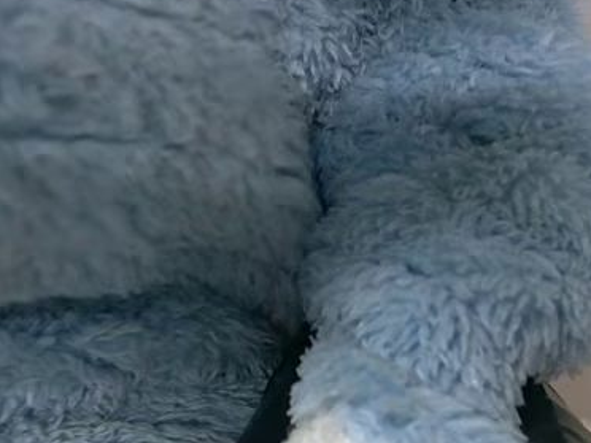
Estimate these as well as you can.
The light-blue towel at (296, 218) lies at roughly 0.08 m from the camera.
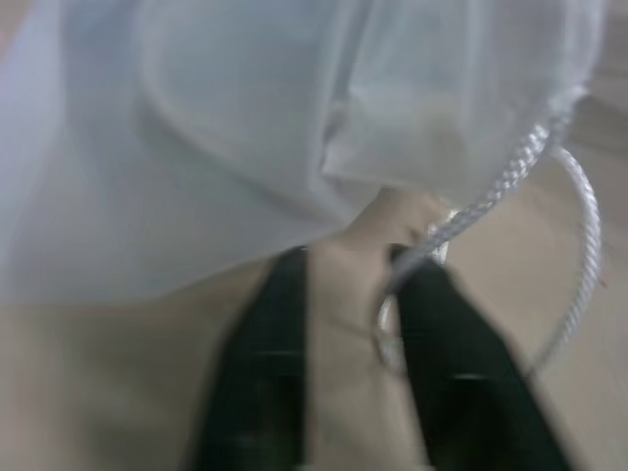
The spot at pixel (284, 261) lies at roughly 0.09 m from the camera.
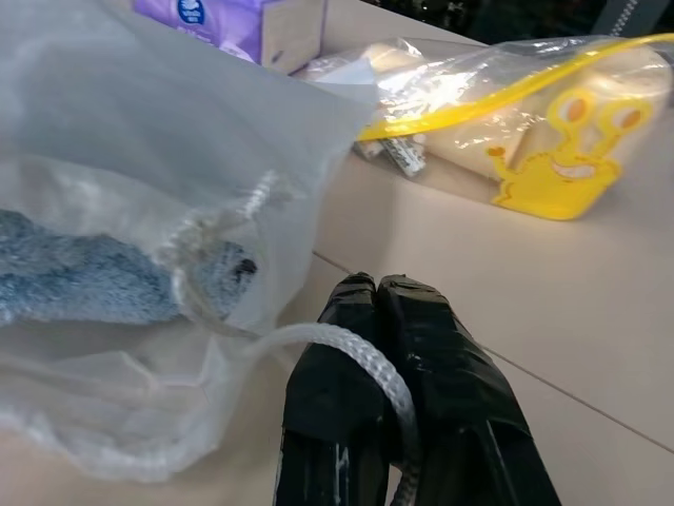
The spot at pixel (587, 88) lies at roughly 0.19 m from the camera.
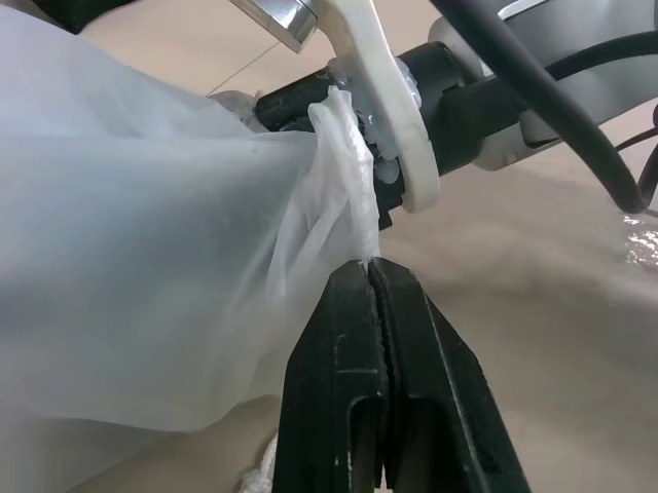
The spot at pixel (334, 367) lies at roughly 0.06 m from the camera.
